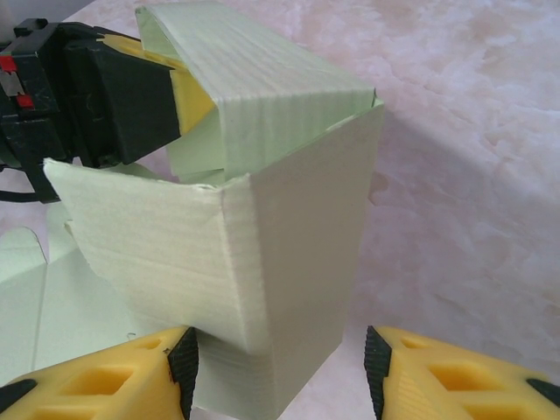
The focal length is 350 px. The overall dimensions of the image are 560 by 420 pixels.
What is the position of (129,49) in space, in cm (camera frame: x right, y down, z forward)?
(-7.6, -8.3, 17.2)

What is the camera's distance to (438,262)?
0.243 metres

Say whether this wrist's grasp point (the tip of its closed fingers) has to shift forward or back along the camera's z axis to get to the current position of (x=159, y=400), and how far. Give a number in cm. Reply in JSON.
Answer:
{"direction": "back", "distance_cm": 2.6}

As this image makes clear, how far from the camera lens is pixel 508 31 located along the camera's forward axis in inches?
13.05

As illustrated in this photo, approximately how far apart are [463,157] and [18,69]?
28.9 cm

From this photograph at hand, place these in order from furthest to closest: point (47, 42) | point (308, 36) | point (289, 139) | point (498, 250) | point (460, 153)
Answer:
point (308, 36)
point (460, 153)
point (498, 250)
point (47, 42)
point (289, 139)

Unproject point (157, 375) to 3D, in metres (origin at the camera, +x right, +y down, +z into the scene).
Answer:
(-0.024, 0.032, 0.067)

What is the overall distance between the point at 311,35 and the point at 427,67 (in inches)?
5.24

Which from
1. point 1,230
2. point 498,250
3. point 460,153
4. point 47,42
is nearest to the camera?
point 47,42

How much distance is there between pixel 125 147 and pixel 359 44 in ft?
0.932

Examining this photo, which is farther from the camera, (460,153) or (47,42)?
(460,153)

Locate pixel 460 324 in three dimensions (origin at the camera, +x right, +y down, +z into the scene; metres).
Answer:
(0.118, 0.072, 0.222)

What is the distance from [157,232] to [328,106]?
0.144 ft

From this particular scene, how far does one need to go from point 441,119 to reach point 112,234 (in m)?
0.297

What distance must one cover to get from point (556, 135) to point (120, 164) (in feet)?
1.061

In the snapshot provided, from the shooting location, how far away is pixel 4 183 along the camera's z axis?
35.8cm

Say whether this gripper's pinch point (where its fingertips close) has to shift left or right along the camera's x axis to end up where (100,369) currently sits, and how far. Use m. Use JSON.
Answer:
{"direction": "left", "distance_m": 0.037}

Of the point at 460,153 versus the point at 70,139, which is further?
the point at 460,153

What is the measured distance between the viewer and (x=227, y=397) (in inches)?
4.29

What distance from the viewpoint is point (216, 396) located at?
4.38 inches

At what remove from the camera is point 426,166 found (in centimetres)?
28.0

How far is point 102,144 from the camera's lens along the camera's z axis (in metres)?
0.184

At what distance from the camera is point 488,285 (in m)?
0.230

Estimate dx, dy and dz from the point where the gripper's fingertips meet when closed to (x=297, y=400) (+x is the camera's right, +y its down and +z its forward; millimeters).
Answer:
(10, 85, 126)

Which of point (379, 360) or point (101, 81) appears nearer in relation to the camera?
point (379, 360)

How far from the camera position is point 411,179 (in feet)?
0.910

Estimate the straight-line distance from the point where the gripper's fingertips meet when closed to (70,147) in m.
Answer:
0.139
